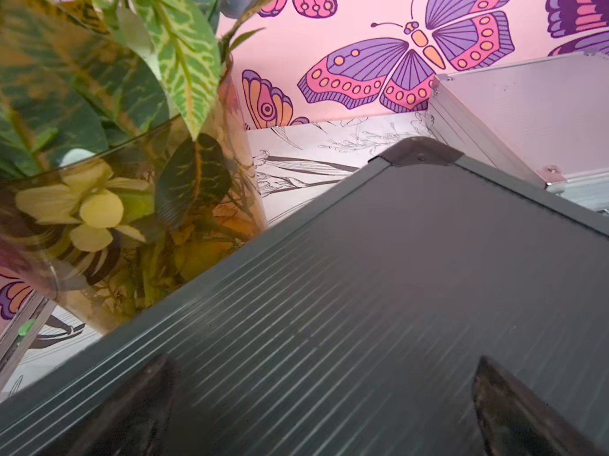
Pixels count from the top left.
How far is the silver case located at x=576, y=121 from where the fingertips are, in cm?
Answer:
Close to 31.6 cm.
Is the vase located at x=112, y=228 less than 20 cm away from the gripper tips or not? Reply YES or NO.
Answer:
YES
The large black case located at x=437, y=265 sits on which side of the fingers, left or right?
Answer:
Looks like right.
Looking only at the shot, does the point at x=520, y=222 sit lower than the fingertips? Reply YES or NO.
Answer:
NO.
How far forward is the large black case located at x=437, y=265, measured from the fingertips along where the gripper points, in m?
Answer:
Still 0.052 m.
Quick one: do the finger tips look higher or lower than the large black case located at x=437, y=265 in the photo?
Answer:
The finger tips are lower in the photo.
